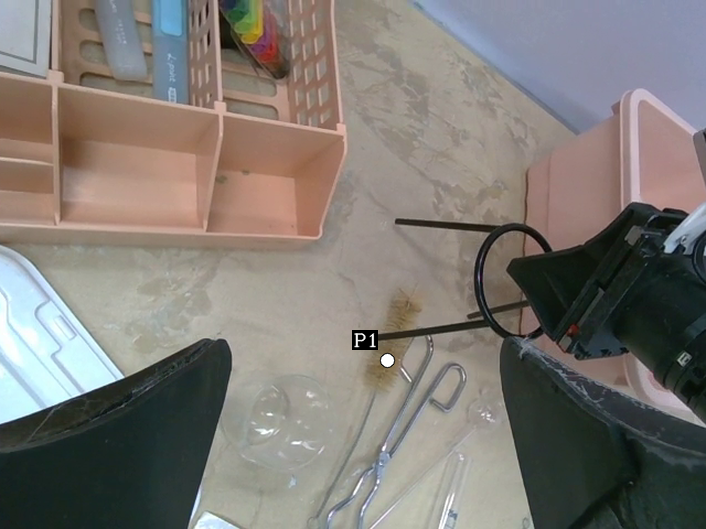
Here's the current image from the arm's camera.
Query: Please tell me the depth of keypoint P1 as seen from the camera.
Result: 16.1 inches.
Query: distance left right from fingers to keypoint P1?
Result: Right: 0.3 inches.
